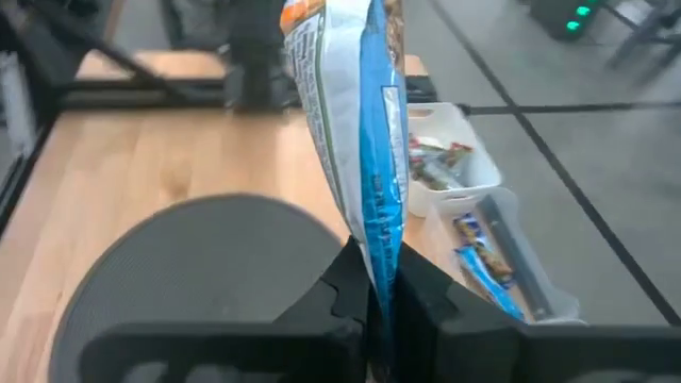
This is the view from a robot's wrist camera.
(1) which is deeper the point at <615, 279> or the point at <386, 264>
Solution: The point at <615, 279>
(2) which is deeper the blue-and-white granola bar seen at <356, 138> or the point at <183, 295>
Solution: The point at <183, 295>
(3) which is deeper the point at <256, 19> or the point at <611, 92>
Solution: The point at <611, 92>
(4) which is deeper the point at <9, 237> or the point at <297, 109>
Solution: The point at <297, 109>
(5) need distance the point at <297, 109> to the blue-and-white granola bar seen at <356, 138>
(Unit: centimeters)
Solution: 63.5 centimeters
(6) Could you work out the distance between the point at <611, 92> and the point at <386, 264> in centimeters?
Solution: 320.7 centimeters
